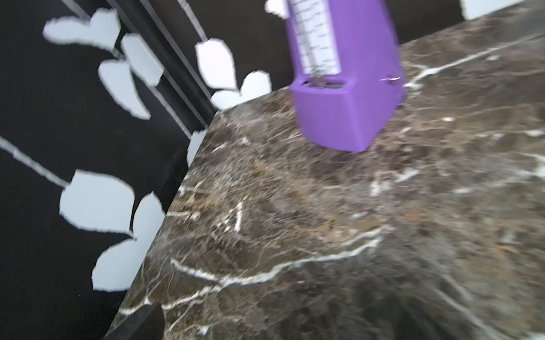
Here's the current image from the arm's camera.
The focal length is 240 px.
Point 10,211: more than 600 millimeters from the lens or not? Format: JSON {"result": false}
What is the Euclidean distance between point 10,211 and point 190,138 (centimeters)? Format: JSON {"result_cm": 27.1}
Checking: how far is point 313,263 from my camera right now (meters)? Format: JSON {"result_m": 0.202}
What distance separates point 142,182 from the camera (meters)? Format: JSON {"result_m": 0.378}
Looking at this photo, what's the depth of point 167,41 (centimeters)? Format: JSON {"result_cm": 44.3}
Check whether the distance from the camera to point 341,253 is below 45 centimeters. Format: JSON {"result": true}
